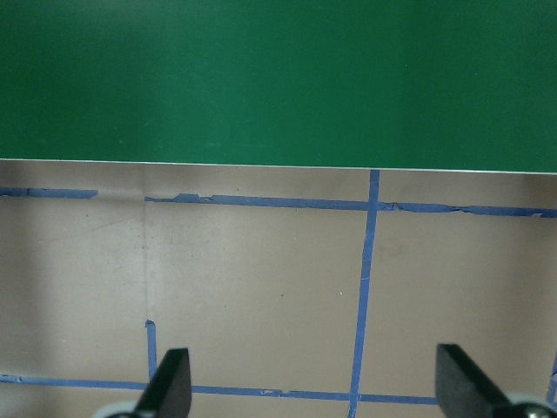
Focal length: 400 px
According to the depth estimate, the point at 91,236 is 45.5 cm from the camera.
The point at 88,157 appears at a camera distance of 36.2 cm.
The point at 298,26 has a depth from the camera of 33.6 cm.
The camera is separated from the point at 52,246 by 45.9 cm.
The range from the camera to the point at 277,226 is 44.9 cm.
